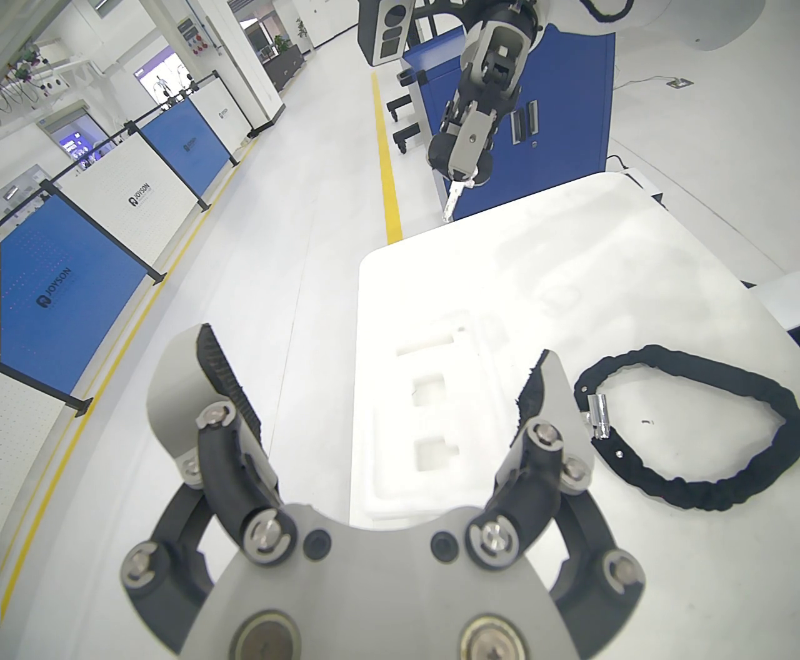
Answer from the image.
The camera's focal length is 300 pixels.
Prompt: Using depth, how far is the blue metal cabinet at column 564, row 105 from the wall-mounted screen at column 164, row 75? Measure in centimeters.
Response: Approximately 654.9 centimetres

